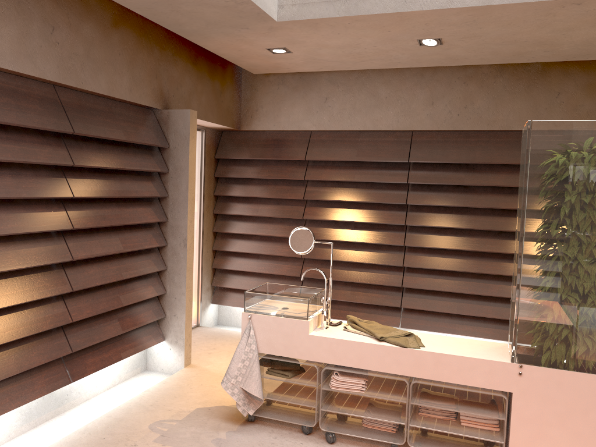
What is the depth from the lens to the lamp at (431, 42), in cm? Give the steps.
Edges: (418, 42), (442, 42)
Actual size across the line of sight ≈ 16.7 cm
Size in the image = 442 − 418 = 24 px
Focal length ≈ 520 px
Distance from the camera = focal length × actual size / size in the image = 520 × 16.7 / 24 = 361.8 cm
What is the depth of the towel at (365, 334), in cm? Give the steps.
Edges: (344, 325), (410, 336)
Actual size across the line of sight ≈ 39.1 cm
Size in the image = √((410 − 344)² + (336 − 325)²) = 67 px
Distance from the camera = focal length × actual size / size in the image = 520 × 39.1 / 67 = 303.5 cm
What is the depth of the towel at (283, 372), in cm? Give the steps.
Edges: (265, 373), (304, 372)
Actual size across the line of sight ≈ 23.5 cm
Size in the image = √((304 − 265)² + (373 − 372)²) = 39 px
Distance from the camera = focal length × actual size / size in the image = 520 × 23.5 / 39 = 313.3 cm
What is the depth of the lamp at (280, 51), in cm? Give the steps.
Edges: (268, 51), (289, 50)
Actual size across the line of sight ≈ 16.2 cm
Size in the image = √((289 − 268)² + (51 − 50)²) = 21 px
Distance from the camera = focal length × actual size / size in the image = 520 × 16.2 / 21 = 401.1 cm
